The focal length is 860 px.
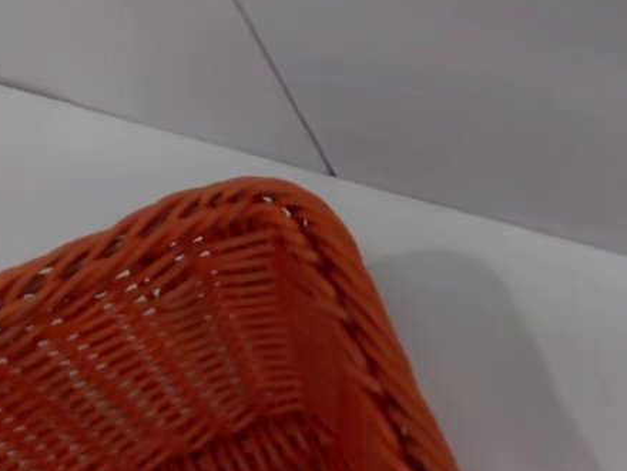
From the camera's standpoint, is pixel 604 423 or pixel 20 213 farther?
pixel 20 213

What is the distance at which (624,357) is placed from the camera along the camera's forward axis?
0.306 meters

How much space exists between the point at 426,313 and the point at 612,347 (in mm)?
73

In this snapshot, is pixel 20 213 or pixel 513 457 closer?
pixel 513 457

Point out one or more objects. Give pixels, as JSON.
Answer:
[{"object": "basket", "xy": [174, 443]}]

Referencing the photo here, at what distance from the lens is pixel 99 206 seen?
44.4 centimetres

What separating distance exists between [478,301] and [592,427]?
6.7cm

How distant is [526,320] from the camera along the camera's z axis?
1.076 ft

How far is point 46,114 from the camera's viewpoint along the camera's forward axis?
498 millimetres

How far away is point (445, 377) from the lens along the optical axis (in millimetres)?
326

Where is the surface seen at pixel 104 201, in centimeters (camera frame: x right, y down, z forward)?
(-10.5, -1.7, 44.4)

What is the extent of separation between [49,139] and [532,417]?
31.0cm

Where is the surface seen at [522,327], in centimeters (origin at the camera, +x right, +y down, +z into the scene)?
(8.0, 3.5, 32.7)

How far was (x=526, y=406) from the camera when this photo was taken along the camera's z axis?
0.309 meters

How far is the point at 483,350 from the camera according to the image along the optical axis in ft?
1.074

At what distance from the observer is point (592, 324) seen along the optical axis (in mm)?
318

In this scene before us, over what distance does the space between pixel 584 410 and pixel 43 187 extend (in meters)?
0.302
